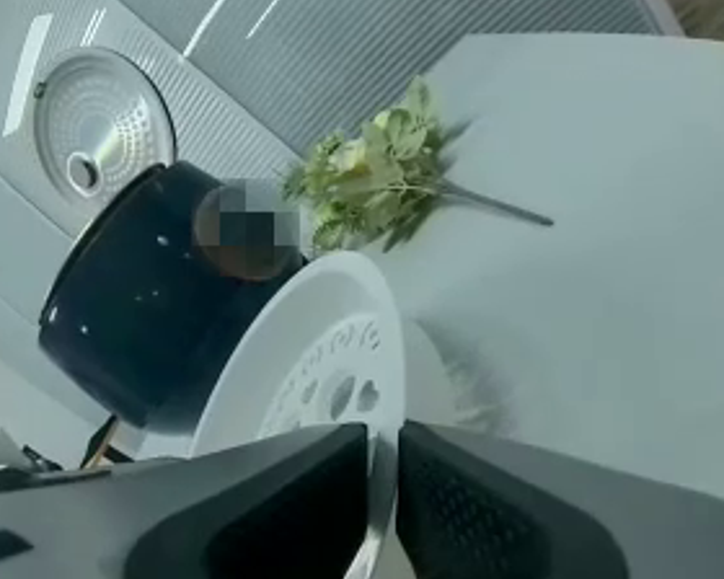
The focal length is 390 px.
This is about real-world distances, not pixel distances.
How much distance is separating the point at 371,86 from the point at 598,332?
1.075 m

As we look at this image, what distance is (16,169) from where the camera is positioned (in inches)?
55.03

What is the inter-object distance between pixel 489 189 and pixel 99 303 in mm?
339

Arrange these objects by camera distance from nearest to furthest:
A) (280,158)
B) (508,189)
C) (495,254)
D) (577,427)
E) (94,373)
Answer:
(577,427) < (495,254) < (508,189) < (94,373) < (280,158)

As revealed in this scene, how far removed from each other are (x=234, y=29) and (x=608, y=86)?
43.44 inches

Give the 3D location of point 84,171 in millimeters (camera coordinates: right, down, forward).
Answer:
(-426, -167, 510)

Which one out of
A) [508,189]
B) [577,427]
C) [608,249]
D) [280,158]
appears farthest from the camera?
[280,158]

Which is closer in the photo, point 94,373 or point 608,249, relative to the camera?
point 608,249

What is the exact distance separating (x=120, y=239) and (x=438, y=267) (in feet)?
0.878

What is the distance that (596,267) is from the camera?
165mm

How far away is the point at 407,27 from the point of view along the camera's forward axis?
91.1 cm

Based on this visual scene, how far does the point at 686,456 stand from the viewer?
0.096 m

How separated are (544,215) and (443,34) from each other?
3.149ft

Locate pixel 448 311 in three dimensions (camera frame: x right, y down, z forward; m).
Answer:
(0.053, 0.014, 0.239)

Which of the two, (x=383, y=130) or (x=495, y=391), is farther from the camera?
(x=383, y=130)

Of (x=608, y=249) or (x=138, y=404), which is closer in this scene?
(x=608, y=249)

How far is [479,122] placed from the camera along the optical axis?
1.220 feet

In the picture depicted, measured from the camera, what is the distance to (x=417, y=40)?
0.930 metres

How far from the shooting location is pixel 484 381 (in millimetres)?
185

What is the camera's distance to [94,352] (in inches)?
12.64

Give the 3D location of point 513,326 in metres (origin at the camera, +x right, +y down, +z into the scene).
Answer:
(0.075, 0.020, 0.189)

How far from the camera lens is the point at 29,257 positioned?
176.8 centimetres

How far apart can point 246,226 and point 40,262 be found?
7.029ft
